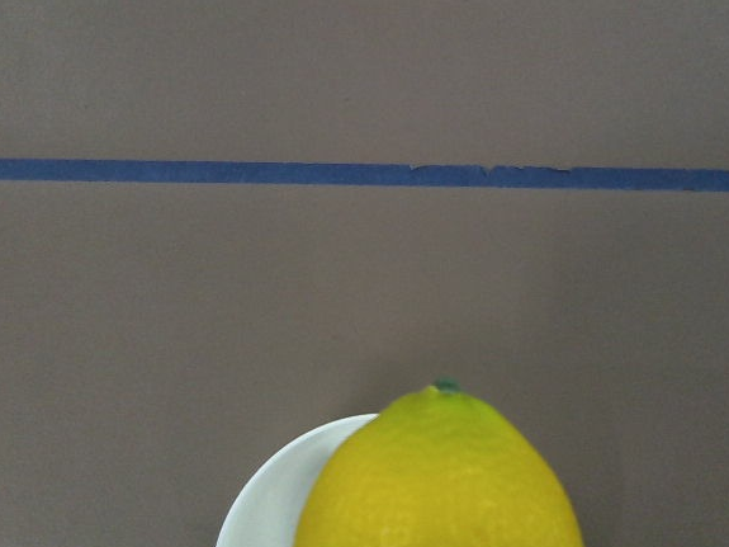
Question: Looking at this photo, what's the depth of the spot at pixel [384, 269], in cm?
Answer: From where the picture was taken, the spot at pixel [384, 269] is about 26 centimetres away.

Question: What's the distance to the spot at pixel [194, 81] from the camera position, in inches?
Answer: The camera is separated from the spot at pixel [194, 81] by 10 inches.

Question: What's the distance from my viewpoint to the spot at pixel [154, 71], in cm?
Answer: In camera coordinates, the spot at pixel [154, 71] has a depth of 27 centimetres.

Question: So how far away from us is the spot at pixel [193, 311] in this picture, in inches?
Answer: From where the picture was taken, the spot at pixel [193, 311] is about 10 inches away.

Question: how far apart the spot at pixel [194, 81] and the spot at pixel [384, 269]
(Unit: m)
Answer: The straight-line distance between the spot at pixel [194, 81] and the spot at pixel [384, 269] is 0.12 metres.

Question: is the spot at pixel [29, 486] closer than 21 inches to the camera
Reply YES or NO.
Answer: YES

